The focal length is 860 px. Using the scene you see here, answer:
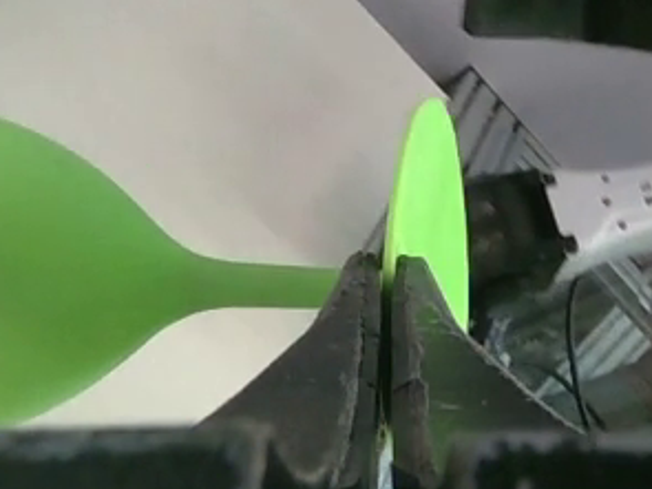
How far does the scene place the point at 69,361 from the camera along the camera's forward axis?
177 mm

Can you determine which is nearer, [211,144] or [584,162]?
[211,144]

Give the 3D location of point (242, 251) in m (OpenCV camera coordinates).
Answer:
(-0.055, 0.004, 0.581)

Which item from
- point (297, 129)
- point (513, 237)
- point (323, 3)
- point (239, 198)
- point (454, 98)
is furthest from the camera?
point (454, 98)

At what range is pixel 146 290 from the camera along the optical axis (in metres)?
0.18

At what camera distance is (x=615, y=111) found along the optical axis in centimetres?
81.8

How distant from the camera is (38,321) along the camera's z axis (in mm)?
173

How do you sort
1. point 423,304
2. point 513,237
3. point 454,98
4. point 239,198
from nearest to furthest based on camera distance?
point 423,304 → point 513,237 → point 239,198 → point 454,98

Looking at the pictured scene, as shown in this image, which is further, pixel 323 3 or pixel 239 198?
pixel 323 3

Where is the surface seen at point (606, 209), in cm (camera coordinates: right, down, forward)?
(17.9, -2.2, 53.5)

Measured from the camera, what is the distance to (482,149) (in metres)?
0.80

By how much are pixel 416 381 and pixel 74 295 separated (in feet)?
0.34

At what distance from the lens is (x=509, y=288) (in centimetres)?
53.7

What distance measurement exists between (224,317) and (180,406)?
0.218 feet

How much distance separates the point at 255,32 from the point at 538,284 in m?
0.31

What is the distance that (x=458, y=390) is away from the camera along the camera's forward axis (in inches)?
3.49

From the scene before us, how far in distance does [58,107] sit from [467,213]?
261 millimetres

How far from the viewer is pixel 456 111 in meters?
0.80

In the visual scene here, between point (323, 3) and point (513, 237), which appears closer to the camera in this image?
point (513, 237)

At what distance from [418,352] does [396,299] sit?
2.3 cm

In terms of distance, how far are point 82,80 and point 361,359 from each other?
50.0cm

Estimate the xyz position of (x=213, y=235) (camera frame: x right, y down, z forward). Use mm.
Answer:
(-72, -7, 571)

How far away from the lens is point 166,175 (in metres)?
0.57
